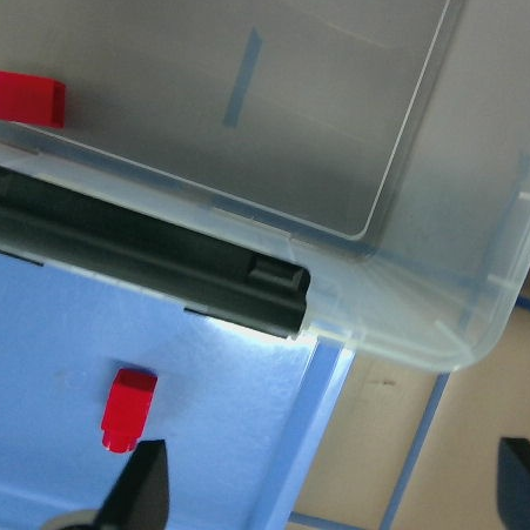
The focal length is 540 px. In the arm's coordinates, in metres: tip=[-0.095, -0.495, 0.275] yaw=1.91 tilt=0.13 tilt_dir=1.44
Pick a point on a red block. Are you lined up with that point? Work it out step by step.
Red block: pixel (22, 98)
Going straight down, the gripper lands at: (294, 337)
Gap right in the image ~ -0.161 m
Gap up in the image ~ 0.126 m
Image right, in the arm's axes = (cos(yaw), sin(yaw)) = (cos(1.91), sin(1.91)) = (-0.333, 0.943)
Image up, in the arm's axes = (-sin(yaw), cos(yaw)) = (-0.943, -0.333)
Move = gap right * image right + gap up * image up = -0.161 * (-0.333, 0.943) + 0.126 * (-0.943, -0.333) = (-0.065, -0.194) m
Target = tip + move = (-0.095, -0.495) + (-0.065, -0.194) = (-0.160, -0.689) m
Length of the move = sqrt((-0.065)**2 + (-0.194)**2) = 0.205 m
Lined up (within 0.02 m)? 0.205 >= 0.02, so no
